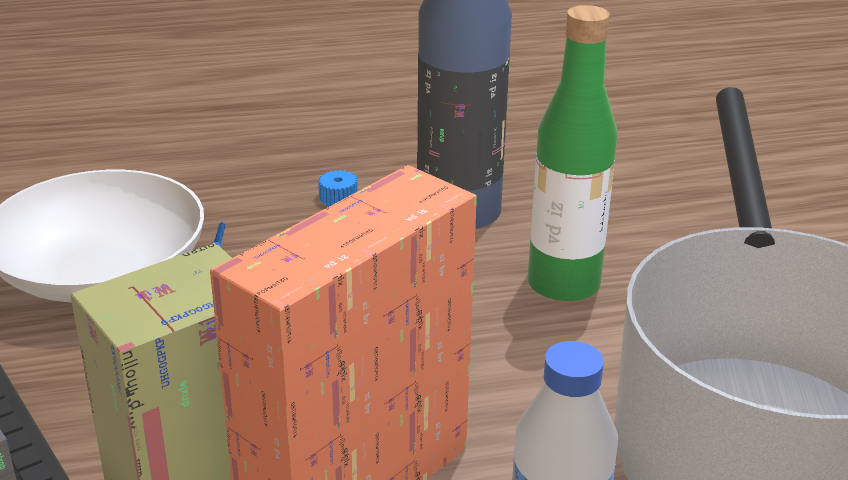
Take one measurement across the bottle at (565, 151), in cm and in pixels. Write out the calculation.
True size ≈ 5.7 cm
Edge pixels: (537, 149), (614, 156)
Size in pixels = √((614 - 537)² + (156 - 149)²) = 77 px
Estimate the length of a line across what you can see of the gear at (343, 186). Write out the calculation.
True size ≈ 3.4 cm
Edge pixels: (319, 188), (357, 186)
Size in pixels = √((357 - 319)² + (188 - 186)²) = 38 px
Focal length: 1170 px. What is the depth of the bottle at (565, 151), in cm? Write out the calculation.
Depth = focal length × true size / size in pixels = 1170 × 5.7 / 77 = 86.6 cm
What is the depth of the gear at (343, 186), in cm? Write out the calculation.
Depth = focal length × true size / size in pixels = 1170 × 3.4 / 38 = 104.7 cm
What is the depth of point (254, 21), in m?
1.42
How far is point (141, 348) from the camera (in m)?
0.64
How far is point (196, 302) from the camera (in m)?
0.67
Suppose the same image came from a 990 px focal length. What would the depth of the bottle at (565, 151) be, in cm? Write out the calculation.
Depth = focal length × true size / size in pixels = 990 × 5.7 / 77 = 73.3 cm
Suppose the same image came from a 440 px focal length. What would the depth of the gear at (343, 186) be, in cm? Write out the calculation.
Depth = focal length × true size / size in pixels = 440 × 3.4 / 38 = 39.4 cm
